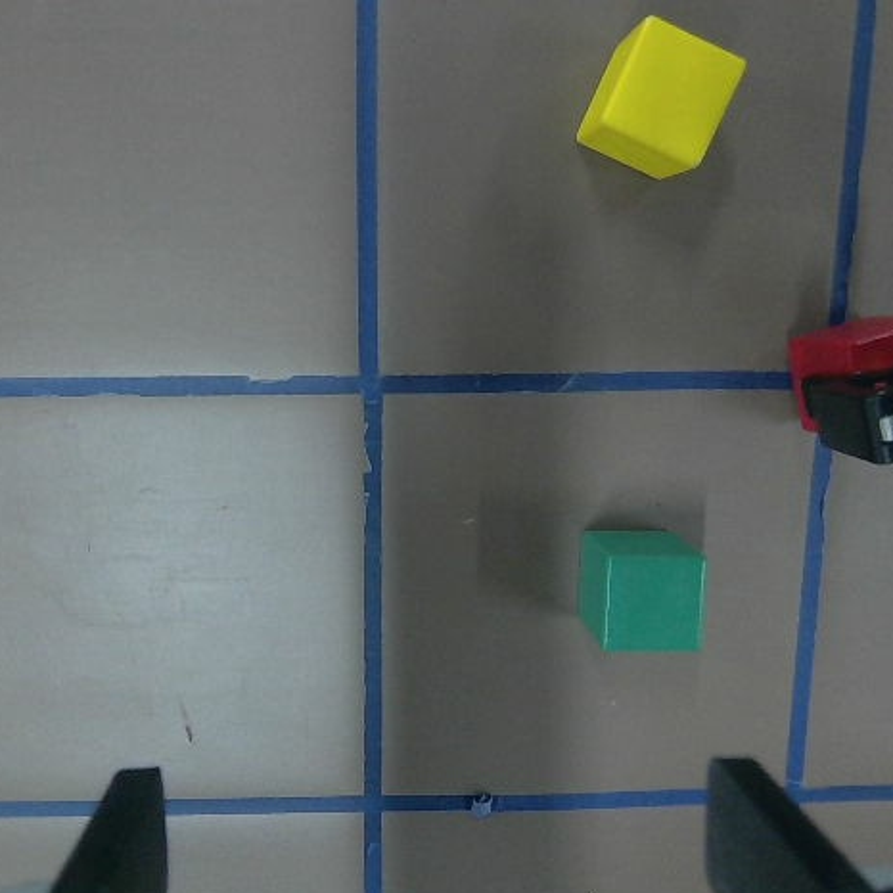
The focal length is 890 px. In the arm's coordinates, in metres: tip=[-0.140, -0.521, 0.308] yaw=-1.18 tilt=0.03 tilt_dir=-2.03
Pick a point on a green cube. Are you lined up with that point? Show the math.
Green cube: pixel (642, 575)
Where the gripper would land: (374, 490)
Offset right in the picture ≈ 0.127 m
Offset up in the picture ≈ -0.037 m
Picture right, in the arm's axes = (cos(yaw), sin(yaw)) = (cos(-1.18), sin(-1.18)) = (0.381, -0.925)
Picture up, in the arm's axes = (-sin(yaw), cos(yaw)) = (0.925, 0.381)
Move = offset right × picture right + offset up × picture up = 0.127 × (0.381, -0.925) + (-0.037) × (0.925, 0.381) = (0.014, -0.132) m
Goal = tip + move = (-0.140, -0.521) + (0.014, -0.132) = (-0.126, -0.653) m
Distance to move = √(0.014² + (-0.132)²) = 0.133 m
Lined up (within 0.02 m)? 0.133 ≥ 0.02, so no
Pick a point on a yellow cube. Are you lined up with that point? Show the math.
Yellow cube: pixel (667, 85)
Where the gripper would land: (374, 490)
Offset right in the picture ≈ 0.131 m
Offset up in the picture ≈ 0.186 m
Picture right, in the arm's axes = (cos(yaw), sin(yaw)) = (cos(-1.18), sin(-1.18)) = (0.381, -0.925)
Picture up, in the arm's axes = (-sin(yaw), cos(yaw)) = (0.925, 0.381)
Move = offset right × picture right + offset up × picture up = 0.131 × (0.381, -0.925) + 0.186 × (0.925, 0.381) = (0.222, -0.050) m
Goal = tip + move = (-0.140, -0.521) + (0.222, -0.050) = (0.082, -0.571) m
Distance to move = √(0.222² + (-0.050)²) = 0.228 m
Lined up (within 0.02 m)? 0.228 ≥ 0.02, so no
